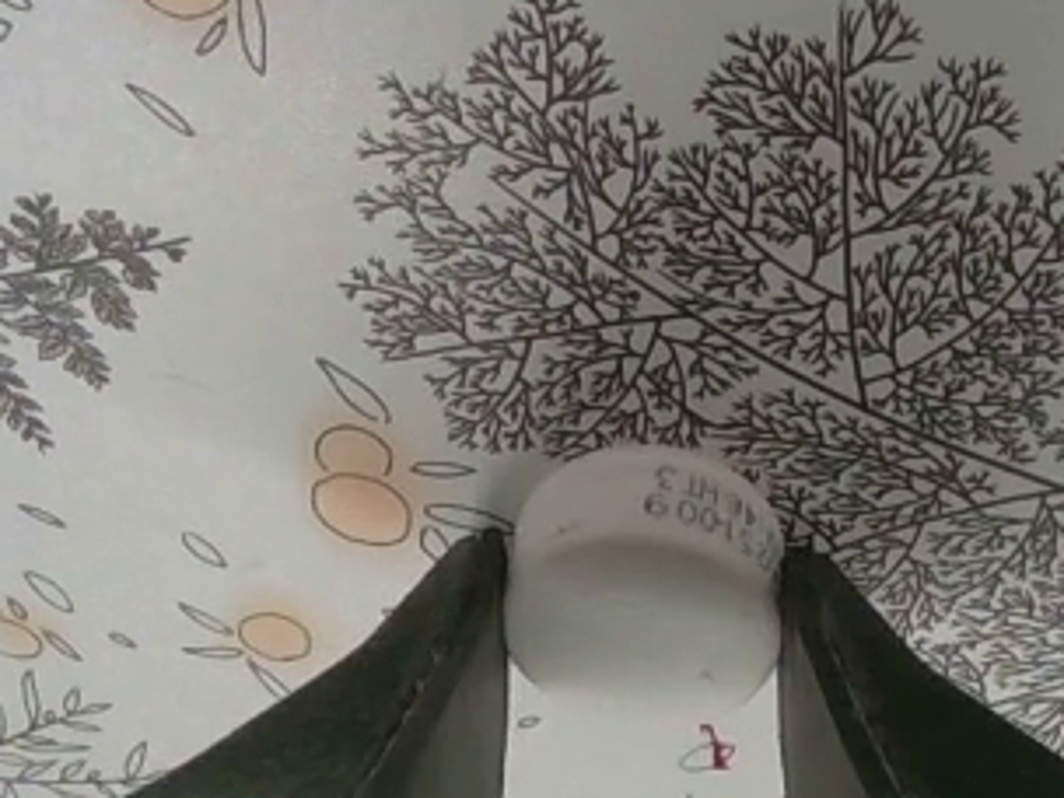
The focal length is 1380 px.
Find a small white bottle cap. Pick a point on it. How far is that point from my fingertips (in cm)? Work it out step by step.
Where the fingertips would meet: at (648, 574), depth ≈ 14.9 cm
Small white bottle cap: at (645, 568), depth ≈ 13.6 cm
Forward = object depth − fingertip depth = 13.6 − 14.9 = -1.3 cm
Right of the fingertips ≈ 0.0 cm
Down from the fingertips ≈ -0.2 cm
Distance = √(forward² + right² + down²) = √((-1.3)² + 0.0² + (-0.2)²) = 1.3 cm
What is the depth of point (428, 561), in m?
0.153
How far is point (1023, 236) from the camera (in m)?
0.124
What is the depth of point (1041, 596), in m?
0.148
